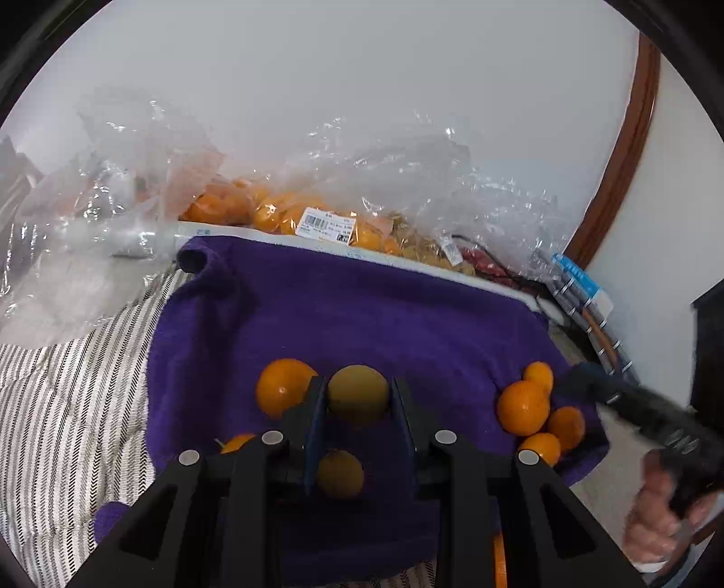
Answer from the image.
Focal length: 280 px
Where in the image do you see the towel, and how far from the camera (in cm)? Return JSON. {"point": [385, 316], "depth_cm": 23}
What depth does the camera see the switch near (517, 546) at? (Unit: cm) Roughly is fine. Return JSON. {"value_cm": null}
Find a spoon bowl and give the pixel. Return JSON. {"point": null}
